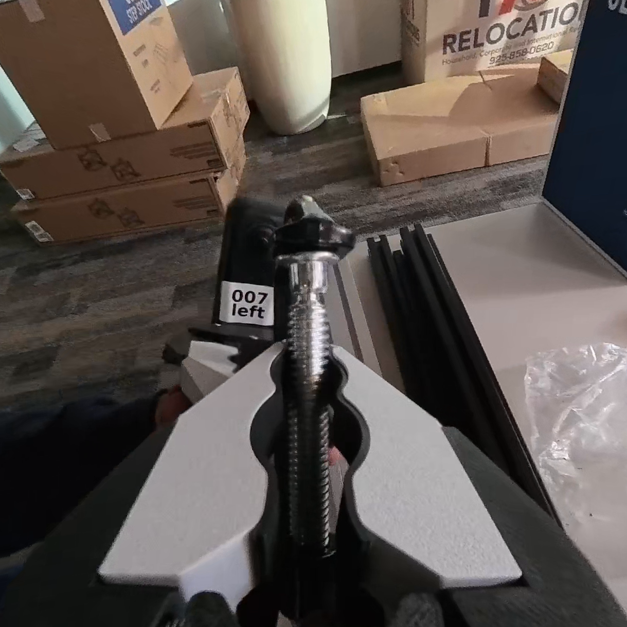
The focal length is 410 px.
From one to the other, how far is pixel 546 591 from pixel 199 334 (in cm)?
21.6

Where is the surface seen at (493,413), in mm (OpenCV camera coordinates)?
(165, 94, 368)

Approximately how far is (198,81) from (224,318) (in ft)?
8.53

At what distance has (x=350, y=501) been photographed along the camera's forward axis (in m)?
0.07

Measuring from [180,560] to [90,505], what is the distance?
2.2 centimetres

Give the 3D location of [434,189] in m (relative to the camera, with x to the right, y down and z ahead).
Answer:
(0.580, -0.565, 2.110)

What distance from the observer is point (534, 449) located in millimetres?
391

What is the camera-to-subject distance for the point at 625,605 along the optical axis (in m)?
0.29

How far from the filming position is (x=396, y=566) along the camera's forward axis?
0.06 meters

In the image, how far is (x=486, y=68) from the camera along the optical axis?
266.1 cm

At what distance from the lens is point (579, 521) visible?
0.34 metres

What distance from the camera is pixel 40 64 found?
1.93 metres

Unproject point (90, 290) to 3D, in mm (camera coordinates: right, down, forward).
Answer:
(-1097, -89, 2095)

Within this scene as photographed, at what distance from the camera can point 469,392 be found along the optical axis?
38.7 cm

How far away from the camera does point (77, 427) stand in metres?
0.31
